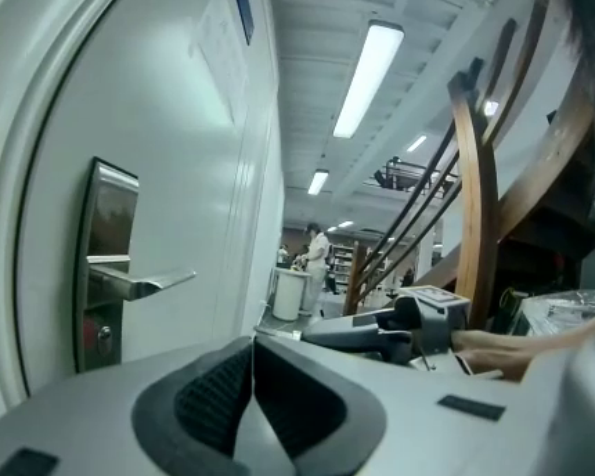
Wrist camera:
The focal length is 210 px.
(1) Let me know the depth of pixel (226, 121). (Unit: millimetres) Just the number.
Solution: 480
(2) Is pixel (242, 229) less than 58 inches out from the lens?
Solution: yep
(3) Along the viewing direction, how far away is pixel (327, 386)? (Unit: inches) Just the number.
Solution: 2.6
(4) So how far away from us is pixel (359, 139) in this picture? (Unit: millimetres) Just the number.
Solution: 2477
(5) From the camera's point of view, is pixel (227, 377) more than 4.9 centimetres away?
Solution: yep
